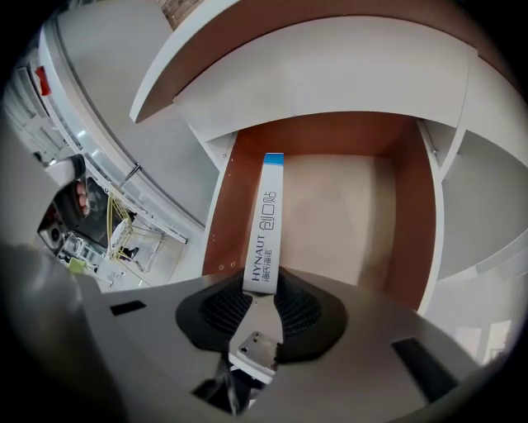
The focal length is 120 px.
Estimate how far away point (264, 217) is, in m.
0.10
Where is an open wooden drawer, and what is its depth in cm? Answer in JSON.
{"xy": [339, 206], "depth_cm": 19.3}
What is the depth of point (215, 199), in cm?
20.0
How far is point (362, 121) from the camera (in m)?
0.13
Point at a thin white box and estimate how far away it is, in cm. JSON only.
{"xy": [267, 215], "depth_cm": 10.3}
